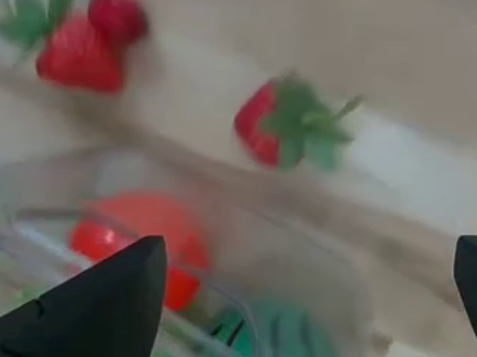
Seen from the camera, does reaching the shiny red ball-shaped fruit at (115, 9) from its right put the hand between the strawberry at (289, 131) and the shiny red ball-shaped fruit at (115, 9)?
Yes
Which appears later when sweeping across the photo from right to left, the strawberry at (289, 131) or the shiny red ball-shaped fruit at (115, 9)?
The shiny red ball-shaped fruit
